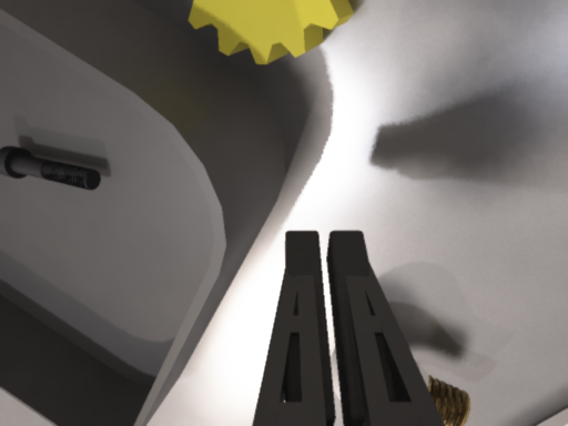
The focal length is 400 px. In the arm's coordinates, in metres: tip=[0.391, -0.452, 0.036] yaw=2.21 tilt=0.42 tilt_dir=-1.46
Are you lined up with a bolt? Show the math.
Bolt: pixel (44, 169)
Where the gripper would land: (351, 187)
Offset right in the picture ~ -0.113 m
Offset up in the picture ~ -0.008 m (as if seen from straight overhead; perspective puts the point's pixel above the landing spot)
Picture right, in the arm's axes = (cos(yaw), sin(yaw)) = (cos(2.21), sin(2.21)) = (-0.597, 0.803)
Picture up, in the arm's axes = (-sin(yaw), cos(yaw)) = (-0.803, -0.597)
Move = offset right * picture right + offset up * picture up = -0.113 * (-0.597, 0.803) + (-0.008) * (-0.803, -0.597) = (0.074, -0.086) m
Goal = tip + move = (0.391, -0.452) + (0.074, -0.086) = (0.465, -0.538) m
Length of the move = sqrt(0.074**2 + (-0.086)**2) = 0.113 m
Lined up (within 0.02 m)? 0.113 >= 0.02, so no
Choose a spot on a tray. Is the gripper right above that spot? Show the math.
Tray: pixel (144, 215)
Where the gripper would land: (351, 187)
Offset right in the picture ~ -0.079 m
Offset up in the picture ~ -0.026 m
Picture right, in the arm's axes = (cos(yaw), sin(yaw)) = (cos(2.21), sin(2.21)) = (-0.597, 0.803)
Picture up, in the arm's axes = (-sin(yaw), cos(yaw)) = (-0.803, -0.597)
Move = offset right * picture right + offset up * picture up = -0.079 * (-0.597, 0.803) + (-0.026) * (-0.803, -0.597) = (0.068, -0.048) m
Goal = tip + move = (0.391, -0.452) + (0.068, -0.048) = (0.459, -0.500) m
Length of the move = sqrt(0.068**2 + (-0.048)**2) = 0.083 m
Lined up (within 0.02 m)? 0.083 >= 0.02, so no
